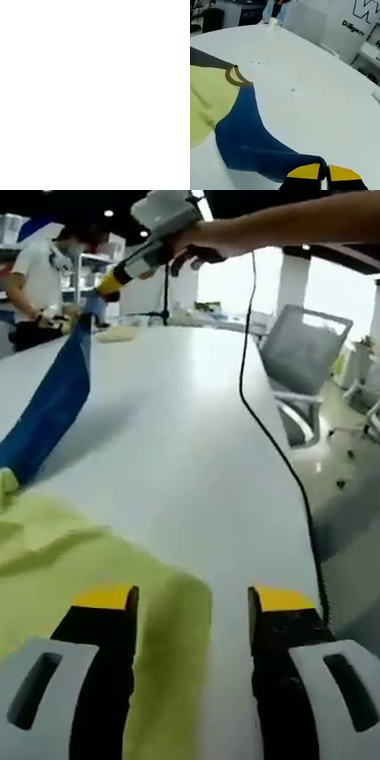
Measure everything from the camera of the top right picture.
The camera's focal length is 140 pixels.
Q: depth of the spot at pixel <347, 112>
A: 482 millimeters
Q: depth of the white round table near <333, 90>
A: 572 millimeters
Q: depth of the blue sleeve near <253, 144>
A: 306 millimeters
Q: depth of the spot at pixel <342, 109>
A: 484 millimeters
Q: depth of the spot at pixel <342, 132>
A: 399 millimeters
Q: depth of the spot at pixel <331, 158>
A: 319 millimeters
